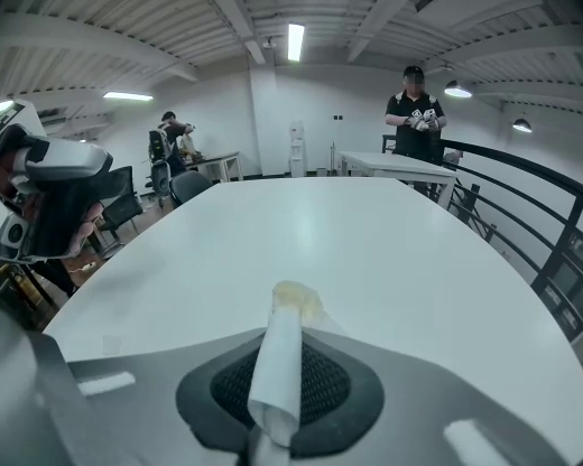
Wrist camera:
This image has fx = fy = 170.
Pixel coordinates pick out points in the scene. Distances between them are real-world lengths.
Query: Judging from the image, how far is the point at (196, 126) from the point at (266, 185)?
Result: 4077 millimetres
Query: Is the point at (362, 295) out past 70 millimetres from the camera? Reply YES or NO.
Result: YES
Query: Which is further into the scene, the point at (266, 185) or the point at (196, 126)?
Result: the point at (196, 126)
Query: distance camera the point at (330, 257)
Result: 174 millimetres
Query: Estimate how far the point at (361, 194) lies from the point at (188, 186) in the physical scene.
Result: 882 millimetres
